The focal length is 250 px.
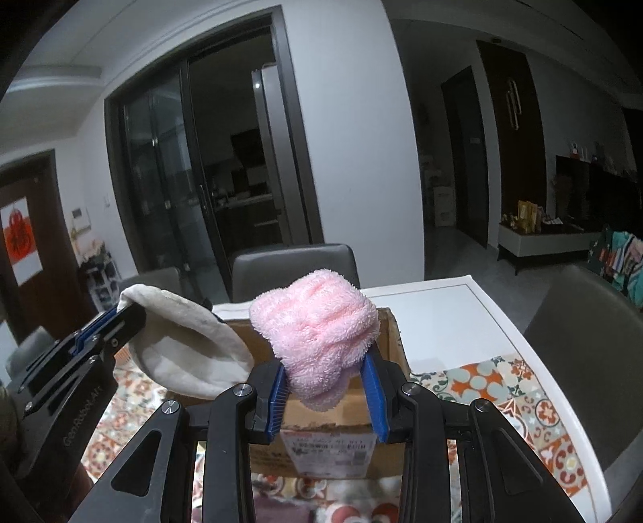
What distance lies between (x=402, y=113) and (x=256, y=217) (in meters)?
2.634

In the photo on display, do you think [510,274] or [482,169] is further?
[482,169]

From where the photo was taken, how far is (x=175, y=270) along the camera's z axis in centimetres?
73.2

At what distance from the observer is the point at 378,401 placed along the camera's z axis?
0.073 metres

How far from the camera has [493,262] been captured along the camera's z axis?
2074mm

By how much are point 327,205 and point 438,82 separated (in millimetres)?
2917

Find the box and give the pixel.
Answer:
(329, 418)

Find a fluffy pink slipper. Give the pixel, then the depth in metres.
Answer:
(321, 326), 0.105 metres

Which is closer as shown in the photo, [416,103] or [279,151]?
[279,151]

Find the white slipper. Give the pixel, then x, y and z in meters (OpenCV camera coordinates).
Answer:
(189,354), at (-0.095, 0.054, 0.149)

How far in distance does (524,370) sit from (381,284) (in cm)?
123.5

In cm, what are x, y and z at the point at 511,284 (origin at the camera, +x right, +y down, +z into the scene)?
(159.2, 6.3, 168.3)

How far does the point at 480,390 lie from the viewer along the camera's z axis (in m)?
0.287

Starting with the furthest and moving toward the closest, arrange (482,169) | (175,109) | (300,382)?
(482,169) > (175,109) > (300,382)

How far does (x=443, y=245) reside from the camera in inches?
104.51

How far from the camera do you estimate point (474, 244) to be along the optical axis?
2.543 metres

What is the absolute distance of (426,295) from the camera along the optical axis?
0.544 meters

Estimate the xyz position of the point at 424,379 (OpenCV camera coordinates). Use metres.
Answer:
(0.153, 0.157, 0.336)

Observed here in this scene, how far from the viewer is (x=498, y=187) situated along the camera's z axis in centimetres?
187.0

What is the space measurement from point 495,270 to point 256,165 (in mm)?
3304
